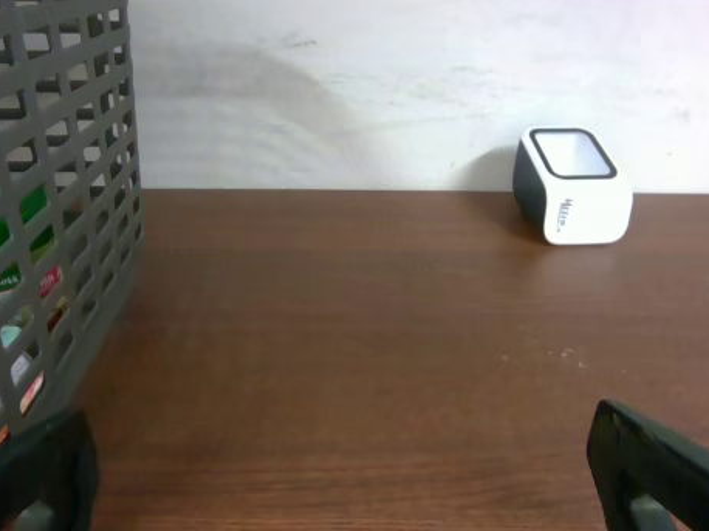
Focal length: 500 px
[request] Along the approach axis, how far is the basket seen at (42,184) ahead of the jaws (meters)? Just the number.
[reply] 0.178
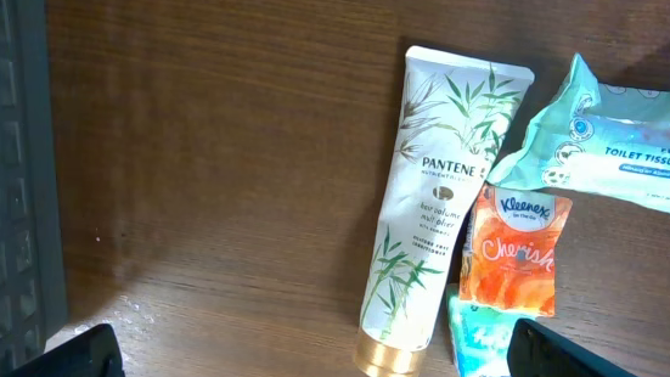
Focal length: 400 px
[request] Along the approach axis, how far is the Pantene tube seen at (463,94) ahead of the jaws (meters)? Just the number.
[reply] 0.168
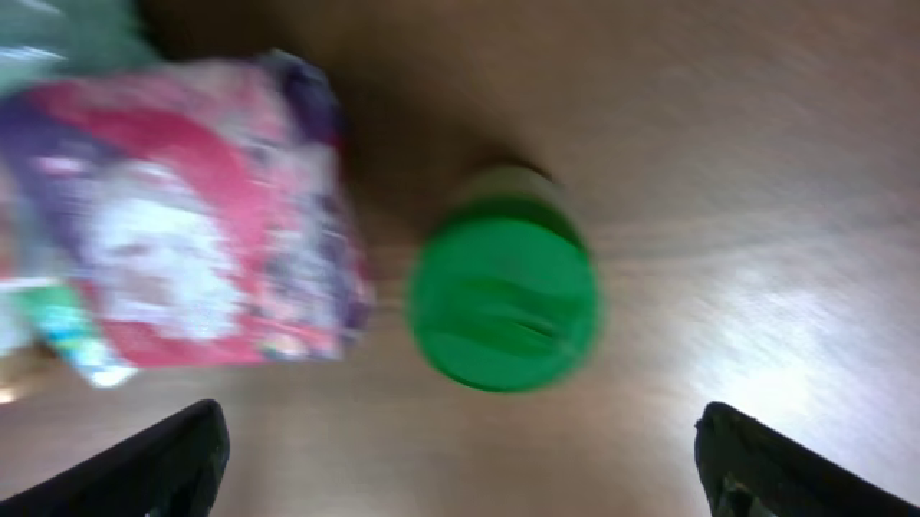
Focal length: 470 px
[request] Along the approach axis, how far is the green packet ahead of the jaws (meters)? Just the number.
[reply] 0.139
